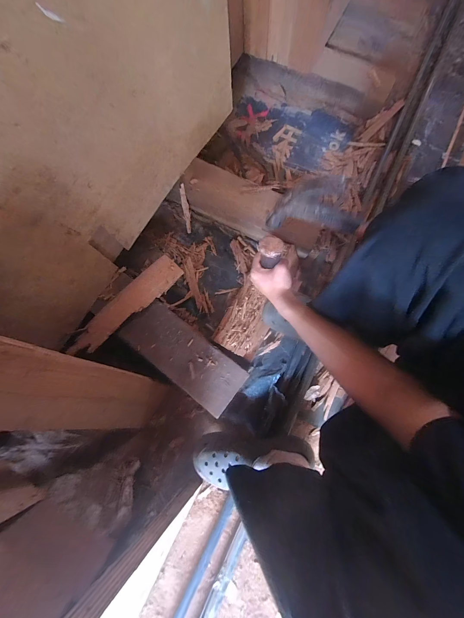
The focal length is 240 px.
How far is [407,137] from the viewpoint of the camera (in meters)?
0.731

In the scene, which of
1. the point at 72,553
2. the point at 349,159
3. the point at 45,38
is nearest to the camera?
the point at 45,38

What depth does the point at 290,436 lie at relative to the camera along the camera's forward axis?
21.57 inches

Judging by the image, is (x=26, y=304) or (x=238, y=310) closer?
(x=26, y=304)

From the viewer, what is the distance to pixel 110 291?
55.9cm

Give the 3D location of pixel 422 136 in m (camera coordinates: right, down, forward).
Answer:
(0.575, -0.522, 0.728)

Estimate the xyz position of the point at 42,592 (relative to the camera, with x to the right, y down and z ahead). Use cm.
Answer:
(-24.8, 37.2, 31.6)

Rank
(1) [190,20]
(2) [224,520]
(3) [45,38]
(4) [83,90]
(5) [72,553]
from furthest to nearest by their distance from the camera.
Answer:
(2) [224,520] > (1) [190,20] > (5) [72,553] > (4) [83,90] > (3) [45,38]

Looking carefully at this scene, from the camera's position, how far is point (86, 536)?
42.4 centimetres

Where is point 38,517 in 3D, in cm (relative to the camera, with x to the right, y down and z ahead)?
(-32.4, 35.0, 40.4)

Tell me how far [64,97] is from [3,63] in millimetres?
69

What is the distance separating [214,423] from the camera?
0.581 metres

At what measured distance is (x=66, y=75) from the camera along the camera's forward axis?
32.0cm

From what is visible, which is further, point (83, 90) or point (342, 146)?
point (342, 146)

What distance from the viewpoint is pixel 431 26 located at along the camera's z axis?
0.805m

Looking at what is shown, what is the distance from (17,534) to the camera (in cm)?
36.2

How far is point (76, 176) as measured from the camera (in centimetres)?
39.5

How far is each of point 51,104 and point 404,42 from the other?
1.156 metres

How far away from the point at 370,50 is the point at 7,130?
1.138 metres

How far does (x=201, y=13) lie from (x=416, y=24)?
0.861 metres

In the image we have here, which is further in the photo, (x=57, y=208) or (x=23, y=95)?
(x=57, y=208)

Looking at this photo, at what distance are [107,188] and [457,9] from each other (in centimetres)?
127.1

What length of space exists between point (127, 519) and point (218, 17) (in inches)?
40.86
